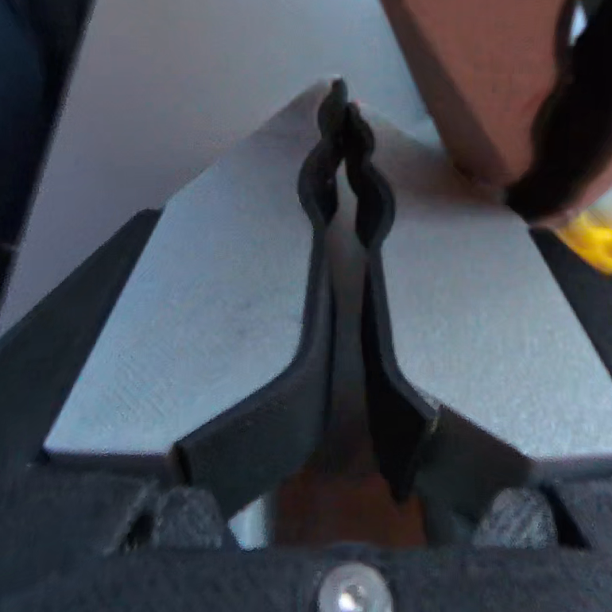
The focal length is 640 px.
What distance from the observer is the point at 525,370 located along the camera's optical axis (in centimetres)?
7.5

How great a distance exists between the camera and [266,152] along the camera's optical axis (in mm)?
108

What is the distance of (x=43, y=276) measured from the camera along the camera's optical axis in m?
0.160

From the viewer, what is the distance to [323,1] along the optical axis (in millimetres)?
159

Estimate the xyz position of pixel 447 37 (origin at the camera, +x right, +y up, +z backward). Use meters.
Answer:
(0.017, 0.032, -0.069)

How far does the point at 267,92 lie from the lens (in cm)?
15.9

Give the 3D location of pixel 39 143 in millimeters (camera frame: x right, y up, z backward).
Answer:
(-109, 69, -261)

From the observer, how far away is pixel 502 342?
0.078 metres

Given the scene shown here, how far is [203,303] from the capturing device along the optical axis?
8.4 centimetres

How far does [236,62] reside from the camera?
16.0cm

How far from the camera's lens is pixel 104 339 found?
81mm
